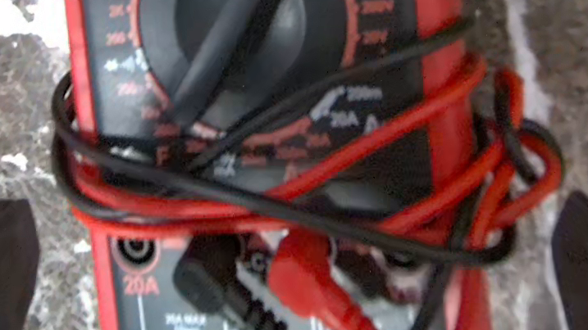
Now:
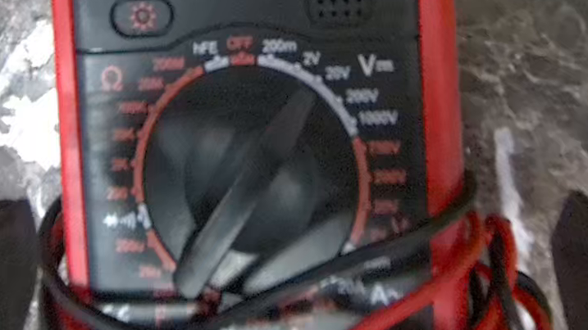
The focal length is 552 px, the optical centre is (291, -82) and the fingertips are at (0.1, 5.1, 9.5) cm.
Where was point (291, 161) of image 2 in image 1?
out of view
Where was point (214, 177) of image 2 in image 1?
[202, 15]
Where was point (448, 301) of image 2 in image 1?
[446, 135]
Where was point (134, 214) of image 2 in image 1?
[132, 58]
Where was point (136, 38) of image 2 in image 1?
out of view
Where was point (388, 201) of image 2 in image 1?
[376, 30]
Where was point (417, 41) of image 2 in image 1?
out of view
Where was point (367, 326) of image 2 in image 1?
[358, 146]
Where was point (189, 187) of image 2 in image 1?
[180, 27]
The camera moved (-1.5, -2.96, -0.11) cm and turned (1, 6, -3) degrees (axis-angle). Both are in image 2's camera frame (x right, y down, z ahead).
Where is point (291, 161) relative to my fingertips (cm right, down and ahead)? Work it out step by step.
Same point in image 1: out of view, so can't triangulate
Estimated depth: about 10.7 cm
Right of the camera: about 0.0 cm
Down from the camera: about 4.4 cm
Offset = (right, down, depth) - fingertips = (0.0, 4.4, 10.7) - (0.1, 5.1, 9.5) = (-0.1, -0.7, 1.2) cm
Would the fingertips close on that exact spot? maybe
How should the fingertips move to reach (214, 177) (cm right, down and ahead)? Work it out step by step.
Same point in image 1: (202, 15)
Lens distortion: small
Without the rotation = (202, 15) rotated by (-1, -6, 3) degrees = (136, 21)
Parallax in y = 21 - 177 = -156 px
Pixels from centre = 21 - (-82) = 103 px
Depth = (focal length * move down - pixels from centre * move ahead) / parallax = (552 * (-2.96) - 103 * (-0.11)) / (-156) = (-1633.92 - (-11.33)) / (-156) = -1622.59 / (-156) = 10.4 cm
Right of the camera: about -1.5 cm
Down from the camera: about 4.6 cm
Offset = (right, down, depth) - fingertips = (-1.5, 4.6, 10.4) - (0.1, 5.1, 9.5) = (-1.6, -0.5, 0.9) cm
Would the fingertips close on that exact spot? maybe
